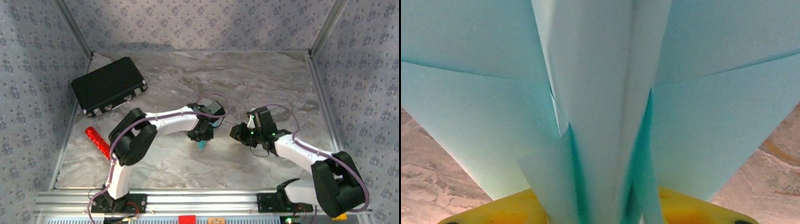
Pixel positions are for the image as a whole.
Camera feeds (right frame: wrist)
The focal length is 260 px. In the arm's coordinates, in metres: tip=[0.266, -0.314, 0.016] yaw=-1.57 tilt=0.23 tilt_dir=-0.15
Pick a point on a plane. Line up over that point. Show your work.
Plane: at (594, 85)
Going straight down, the gripper lands at: (594, 196)
Offset right in the image ≈ 0.000 m
Offset up in the image ≈ 0.041 m
Image right, in the arm's axes = (cos(yaw), sin(yaw)) = (cos(-1.57), sin(-1.57)) = (0.001, -1.000)
Image up, in the arm's axes = (-sin(yaw), cos(yaw)) = (1.000, 0.001)
Move = offset right · image right + offset up · image up = 0.000 · (0.001, -1.000) + 0.041 · (1.000, 0.001) = (0.041, 0.000) m
New position = tip + move = (0.266, -0.314) + (0.041, 0.000) = (0.307, -0.314) m
Distance to move = √(0.041² + 0.000²) = 0.041 m
Lined up to begin with (within 0.02 m)? 0.041 ≥ 0.02, so no
